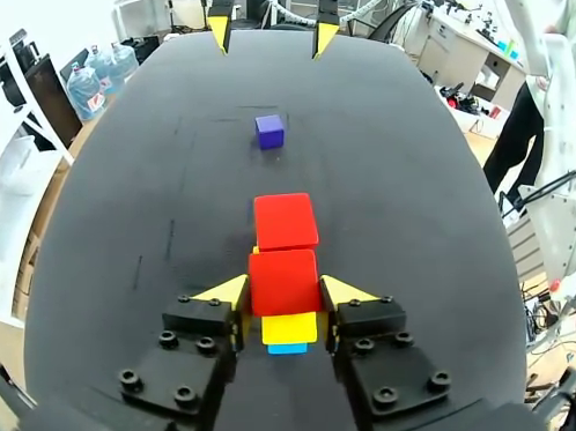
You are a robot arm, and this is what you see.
Does a 52 mm opening suffice to grasp the purple cube located at (x=270, y=131) across its width? Return a boolean. -> true
What's the range from the camera to the yellow cube located at (x=287, y=328)? -> ~117 mm
What's the length of the vector from the bench located at (x=135, y=205) to the yellow cube located at (x=287, y=328)? -> ~233 mm
